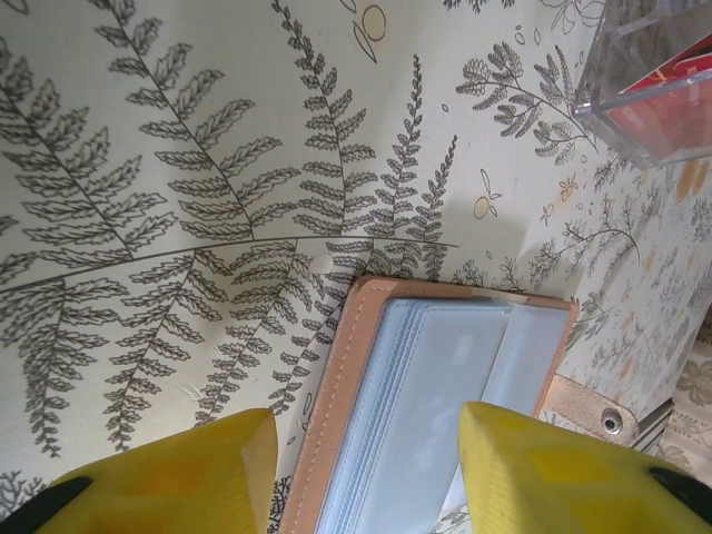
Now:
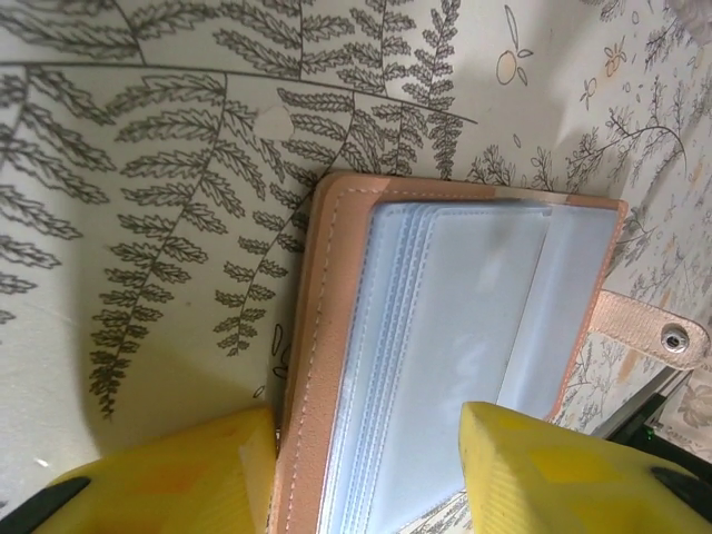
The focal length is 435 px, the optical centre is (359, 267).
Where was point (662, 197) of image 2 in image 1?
[618, 282]
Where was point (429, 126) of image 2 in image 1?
[423, 253]
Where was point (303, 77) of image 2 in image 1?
[342, 234]
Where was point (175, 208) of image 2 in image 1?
[257, 320]
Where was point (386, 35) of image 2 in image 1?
[397, 201]
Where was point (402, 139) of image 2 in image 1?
[403, 264]
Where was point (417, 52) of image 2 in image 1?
[417, 208]
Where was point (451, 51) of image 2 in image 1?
[440, 204]
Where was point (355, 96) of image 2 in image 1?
[374, 240]
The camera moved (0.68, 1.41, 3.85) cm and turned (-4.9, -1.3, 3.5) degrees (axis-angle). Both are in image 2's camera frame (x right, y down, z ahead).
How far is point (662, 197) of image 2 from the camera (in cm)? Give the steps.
Same point in image 1: (618, 282)
Lens distortion: small
With the camera's turn undone = (618, 282) rotated by (4.9, 1.3, -3.5) degrees = (631, 228)
Parallax in x = 631 - 662 = -31 px
Pixels from centre = 631 - 359 = 272 px
Depth = (focal length × move right - pixels from centre × move ahead) / parallax = (435 × 0.68 - 272 × 3.85) / (-31) = (295.8 - 1047.2) / (-31) = -751.4 / (-31) = 24.2 cm
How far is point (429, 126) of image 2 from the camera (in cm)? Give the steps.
Same point in image 1: (423, 253)
Lens distortion: small
With the camera's turn undone = (423, 253) rotated by (4.9, 1.3, -3.5) degrees = (431, 211)
Parallax in y = 211 - 126 = 85 px
Pixels from centre = 211 - 267 = -56 px
Depth = (focal length × move down - pixels from centre × move ahead) / parallax = (435 × 1.41 - (-56) × 3.85) / 85 = (613.35 - (-215.6)) / 85 = 828.95 / 85 = 9.8 cm
